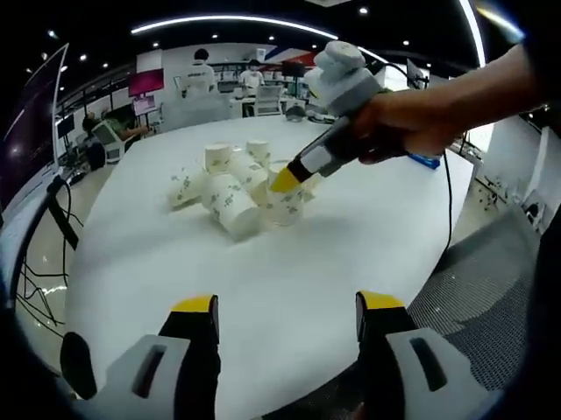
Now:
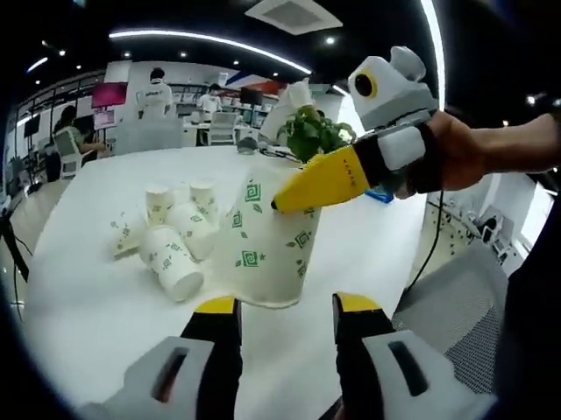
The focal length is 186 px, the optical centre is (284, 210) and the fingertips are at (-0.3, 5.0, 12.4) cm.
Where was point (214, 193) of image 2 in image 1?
[269, 149]
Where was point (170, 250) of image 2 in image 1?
[231, 190]
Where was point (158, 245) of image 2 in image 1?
[219, 187]
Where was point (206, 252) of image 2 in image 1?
[264, 194]
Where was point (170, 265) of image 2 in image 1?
[232, 202]
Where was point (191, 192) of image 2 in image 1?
[248, 148]
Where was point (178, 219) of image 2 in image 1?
[237, 169]
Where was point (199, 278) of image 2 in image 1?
[258, 213]
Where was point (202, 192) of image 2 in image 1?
[258, 147]
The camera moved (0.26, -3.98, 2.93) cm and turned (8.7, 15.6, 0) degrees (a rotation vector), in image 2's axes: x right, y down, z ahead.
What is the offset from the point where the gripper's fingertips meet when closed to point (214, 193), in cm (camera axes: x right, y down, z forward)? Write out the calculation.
In image 1: (269, 149)
Lens distortion: too large to triangulate
Depth by eye ≈ 33.6 cm
Right of the camera ≈ -13.5 cm
Down from the camera ≈ -3.1 cm
Offset = (right, down, depth) - fingertips = (-13.5, -3.1, 33.6) - (-0.3, 5.0, 12.4) = (-13.2, -8.1, 21.2) cm
Between the fingers? no
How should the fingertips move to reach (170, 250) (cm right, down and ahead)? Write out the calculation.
In image 1: (231, 190)
Lens distortion: too large to triangulate
Depth by eye ≈ 19.1 cm
Right of the camera ≈ -13.9 cm
Down from the camera ≈ 4.9 cm
Offset = (right, down, depth) - fingertips = (-13.9, 4.9, 19.1) - (-0.3, 5.0, 12.4) = (-13.6, -0.1, 6.7) cm
Between the fingers? no
